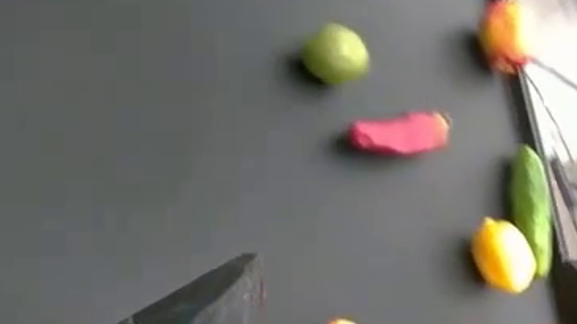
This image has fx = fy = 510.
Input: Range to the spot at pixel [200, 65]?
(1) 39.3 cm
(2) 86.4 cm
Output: (1) 39.3 cm
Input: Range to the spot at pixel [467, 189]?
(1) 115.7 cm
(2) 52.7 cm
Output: (2) 52.7 cm
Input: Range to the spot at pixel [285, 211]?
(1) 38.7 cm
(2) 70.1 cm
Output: (1) 38.7 cm
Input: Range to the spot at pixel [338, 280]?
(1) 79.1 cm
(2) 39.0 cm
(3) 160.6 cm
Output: (2) 39.0 cm
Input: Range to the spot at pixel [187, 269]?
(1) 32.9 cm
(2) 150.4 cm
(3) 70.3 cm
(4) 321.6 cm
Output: (1) 32.9 cm
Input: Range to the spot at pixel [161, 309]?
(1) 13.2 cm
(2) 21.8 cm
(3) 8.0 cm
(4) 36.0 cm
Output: (3) 8.0 cm
